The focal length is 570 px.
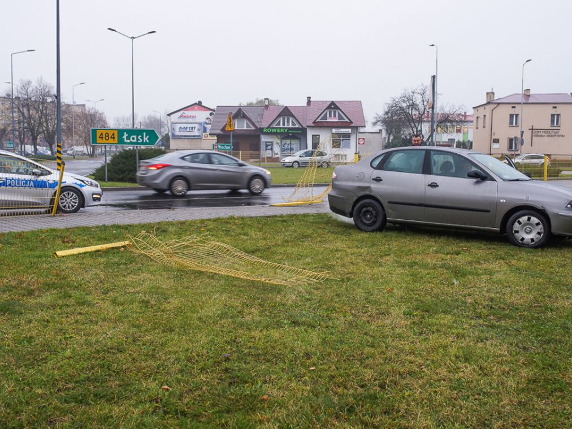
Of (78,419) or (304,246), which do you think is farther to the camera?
(304,246)

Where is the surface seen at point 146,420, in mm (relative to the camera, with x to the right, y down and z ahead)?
(-746, 1102, 3031)

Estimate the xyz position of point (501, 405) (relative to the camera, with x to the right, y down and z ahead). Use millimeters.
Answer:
(1217, 1082, 3237)

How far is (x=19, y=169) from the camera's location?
11531mm

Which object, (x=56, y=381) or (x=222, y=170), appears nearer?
(x=56, y=381)

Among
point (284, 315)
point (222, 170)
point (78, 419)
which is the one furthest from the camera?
point (222, 170)

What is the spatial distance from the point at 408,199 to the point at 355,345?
534 cm

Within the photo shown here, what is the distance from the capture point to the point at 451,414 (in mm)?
3128

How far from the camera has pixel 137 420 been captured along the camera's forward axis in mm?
3038

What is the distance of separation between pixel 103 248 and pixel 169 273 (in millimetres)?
1816

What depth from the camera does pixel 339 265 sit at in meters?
6.90

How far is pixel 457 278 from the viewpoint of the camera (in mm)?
6273

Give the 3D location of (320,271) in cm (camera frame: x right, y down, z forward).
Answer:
(40, 66, 660)

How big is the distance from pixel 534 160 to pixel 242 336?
962 inches

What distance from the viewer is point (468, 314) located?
4.93 m

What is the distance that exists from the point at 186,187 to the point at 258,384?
47.4ft

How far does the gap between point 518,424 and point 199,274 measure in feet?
13.0

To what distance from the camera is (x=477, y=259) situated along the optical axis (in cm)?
732

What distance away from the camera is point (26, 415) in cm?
304

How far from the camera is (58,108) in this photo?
25.0m

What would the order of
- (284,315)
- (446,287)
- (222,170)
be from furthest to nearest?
1. (222,170)
2. (446,287)
3. (284,315)

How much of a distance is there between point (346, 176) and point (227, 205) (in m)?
5.31

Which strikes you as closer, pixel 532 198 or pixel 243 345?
pixel 243 345
